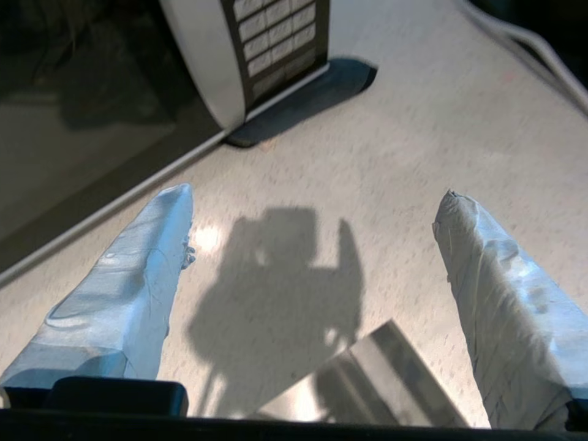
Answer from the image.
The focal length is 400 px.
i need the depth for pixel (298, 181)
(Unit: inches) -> It's about 15.5 inches away.
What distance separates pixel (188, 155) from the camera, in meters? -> That's 0.368 meters.
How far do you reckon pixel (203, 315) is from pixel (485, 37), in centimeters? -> approx 42.2 centimeters
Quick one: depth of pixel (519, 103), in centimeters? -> Pixel (519, 103) sits about 41.5 centimeters away.
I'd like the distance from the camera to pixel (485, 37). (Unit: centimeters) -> Estimated at 44.2 centimeters.
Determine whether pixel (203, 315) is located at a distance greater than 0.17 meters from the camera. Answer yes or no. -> yes
